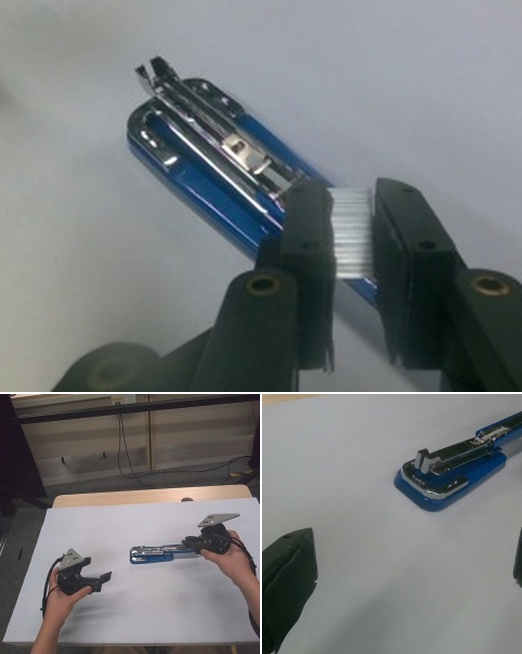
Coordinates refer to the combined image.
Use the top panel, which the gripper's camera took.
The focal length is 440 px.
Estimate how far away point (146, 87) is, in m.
0.225
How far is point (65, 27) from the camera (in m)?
0.314
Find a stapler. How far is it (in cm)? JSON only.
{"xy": [194, 174], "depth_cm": 21.6}
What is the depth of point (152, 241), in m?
0.210
